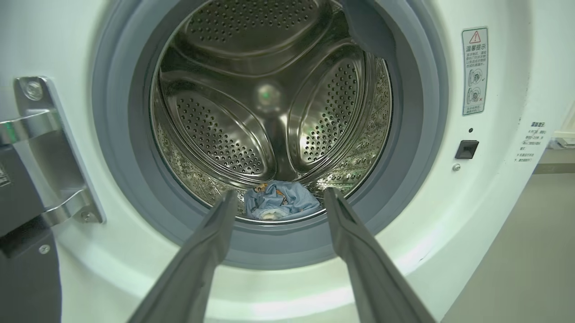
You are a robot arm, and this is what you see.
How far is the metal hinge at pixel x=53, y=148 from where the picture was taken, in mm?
The metal hinge at pixel x=53, y=148 appears at a camera distance of 162 mm.
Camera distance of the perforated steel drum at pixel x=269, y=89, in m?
The distance between the lens and the perforated steel drum at pixel x=269, y=89 is 0.477 m.
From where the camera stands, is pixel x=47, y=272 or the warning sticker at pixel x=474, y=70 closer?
Of pixel x=47, y=272 and the warning sticker at pixel x=474, y=70, the one in front from the camera's view is pixel x=47, y=272.
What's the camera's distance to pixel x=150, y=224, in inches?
From the viewpoint of this photo, pixel x=150, y=224 is 8.6 in away.
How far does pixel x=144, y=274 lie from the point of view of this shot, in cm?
The depth of pixel x=144, y=274 is 24.4 cm.
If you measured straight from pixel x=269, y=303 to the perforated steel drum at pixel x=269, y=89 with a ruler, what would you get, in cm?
Pixel x=269, y=303 and the perforated steel drum at pixel x=269, y=89 sit about 38.8 cm from each other.
